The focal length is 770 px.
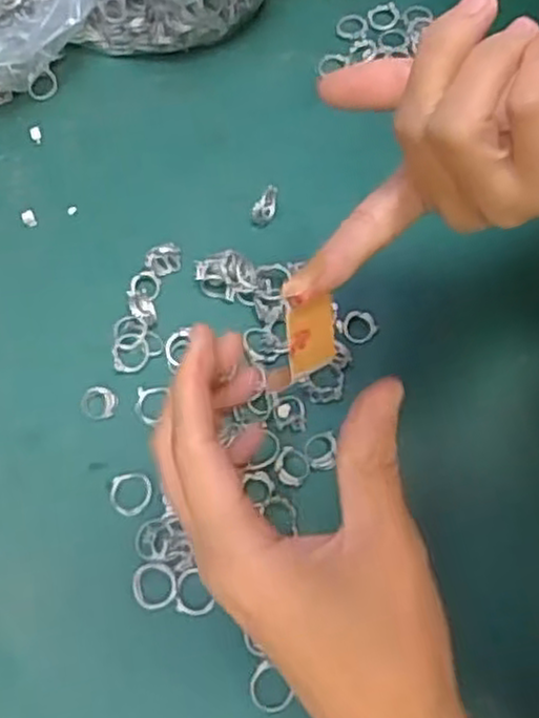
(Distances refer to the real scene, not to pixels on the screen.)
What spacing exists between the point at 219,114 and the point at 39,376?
20.4cm

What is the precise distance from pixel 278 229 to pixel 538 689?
0.276 metres

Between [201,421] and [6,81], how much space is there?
37.3 cm

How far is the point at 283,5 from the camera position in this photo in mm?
528

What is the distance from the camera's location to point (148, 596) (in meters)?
0.389

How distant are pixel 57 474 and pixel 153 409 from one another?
61mm

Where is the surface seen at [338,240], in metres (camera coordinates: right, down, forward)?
(0.022, -0.040, 0.250)

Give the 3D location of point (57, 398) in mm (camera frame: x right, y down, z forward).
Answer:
(-120, 20, 433)

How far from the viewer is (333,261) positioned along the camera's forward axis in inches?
9.64

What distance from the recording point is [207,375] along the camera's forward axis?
0.796 feet

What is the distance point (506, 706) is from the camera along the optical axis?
36.1 cm

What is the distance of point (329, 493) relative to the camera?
403 mm

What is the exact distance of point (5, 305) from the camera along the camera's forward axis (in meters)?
0.458

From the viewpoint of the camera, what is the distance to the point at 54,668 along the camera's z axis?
1.260 feet

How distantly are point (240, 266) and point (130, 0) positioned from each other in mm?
204

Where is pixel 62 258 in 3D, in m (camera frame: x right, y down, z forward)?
(-0.128, -0.063, 0.468)

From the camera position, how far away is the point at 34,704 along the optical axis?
0.380 m
